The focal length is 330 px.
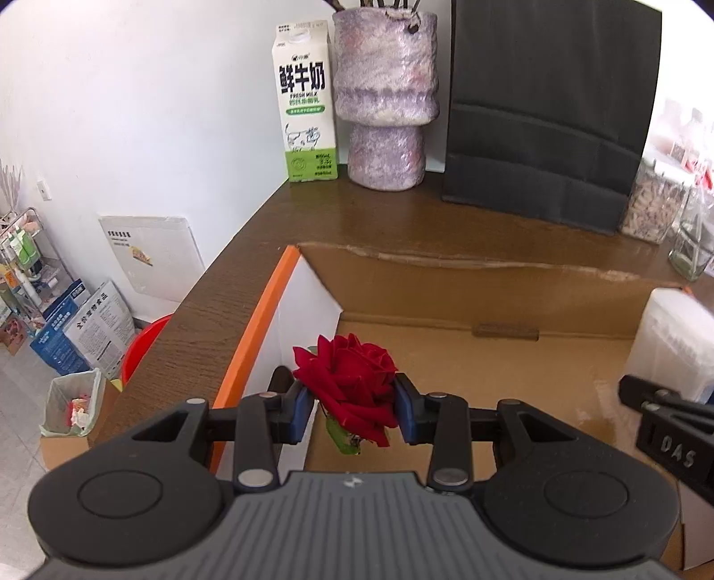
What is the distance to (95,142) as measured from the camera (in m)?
0.614

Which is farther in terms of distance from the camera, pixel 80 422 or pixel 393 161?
pixel 80 422

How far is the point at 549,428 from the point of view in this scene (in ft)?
0.250

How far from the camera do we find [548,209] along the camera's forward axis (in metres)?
0.368

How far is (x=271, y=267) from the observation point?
12.79 inches

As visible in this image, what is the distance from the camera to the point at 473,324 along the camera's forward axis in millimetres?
250

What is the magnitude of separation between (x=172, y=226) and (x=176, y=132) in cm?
27.1

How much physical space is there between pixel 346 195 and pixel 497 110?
0.731 ft

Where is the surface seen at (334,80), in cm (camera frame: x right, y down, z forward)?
(-2.4, -27.4, 35.2)

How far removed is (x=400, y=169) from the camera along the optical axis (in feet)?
1.345

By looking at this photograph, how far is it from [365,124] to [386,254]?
229 millimetres

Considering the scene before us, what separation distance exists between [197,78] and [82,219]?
777 millimetres

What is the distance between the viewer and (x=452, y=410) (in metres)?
0.092

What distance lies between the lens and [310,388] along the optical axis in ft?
0.414

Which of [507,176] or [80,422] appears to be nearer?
[507,176]

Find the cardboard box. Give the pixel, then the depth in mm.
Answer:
[446,272], 220 mm

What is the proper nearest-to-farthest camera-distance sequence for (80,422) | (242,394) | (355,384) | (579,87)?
(355,384) < (242,394) < (579,87) < (80,422)

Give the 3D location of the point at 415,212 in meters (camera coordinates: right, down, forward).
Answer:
(0.074, -0.104, 0.390)
